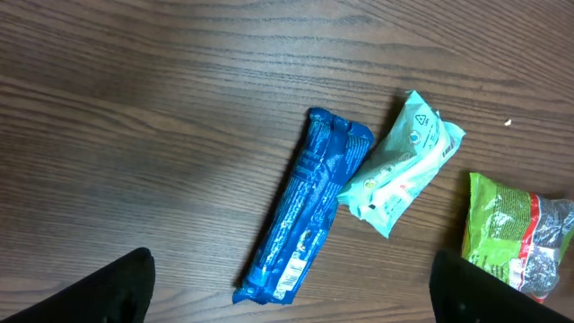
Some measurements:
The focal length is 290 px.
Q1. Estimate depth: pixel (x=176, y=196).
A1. 24.8 centimetres

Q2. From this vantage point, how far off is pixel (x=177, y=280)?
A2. 27.3 centimetres

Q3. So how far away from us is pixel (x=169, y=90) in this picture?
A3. 22.2 centimetres

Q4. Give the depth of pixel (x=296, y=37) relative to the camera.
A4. 23.2 centimetres

